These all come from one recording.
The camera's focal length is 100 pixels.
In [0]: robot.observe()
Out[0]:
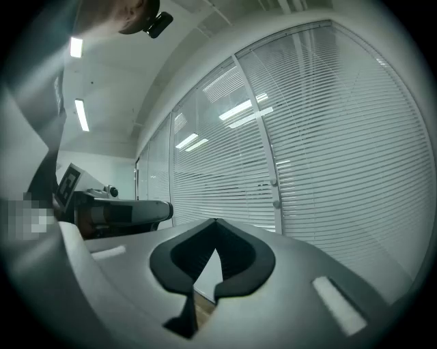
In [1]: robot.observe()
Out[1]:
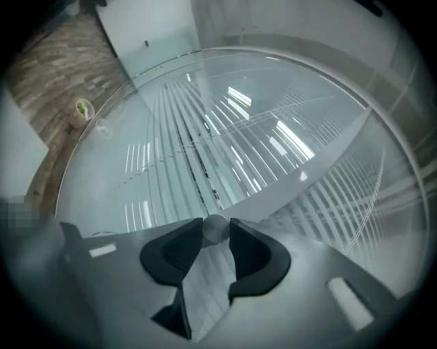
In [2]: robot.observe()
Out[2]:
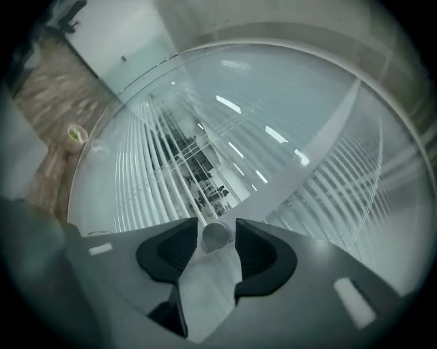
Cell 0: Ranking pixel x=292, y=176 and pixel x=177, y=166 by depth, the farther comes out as pixel x=177, y=166.
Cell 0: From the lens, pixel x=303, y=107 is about 37 centimeters away.
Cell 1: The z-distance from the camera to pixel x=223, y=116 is 24 centimeters.
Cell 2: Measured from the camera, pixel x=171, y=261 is 6 centimeters away.
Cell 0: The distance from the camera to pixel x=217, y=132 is 72 centimeters.
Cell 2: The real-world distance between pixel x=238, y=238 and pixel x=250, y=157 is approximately 13 centimeters.
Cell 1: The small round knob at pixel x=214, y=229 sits 10 centimeters from the camera.
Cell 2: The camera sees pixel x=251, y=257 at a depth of 7 centimeters.
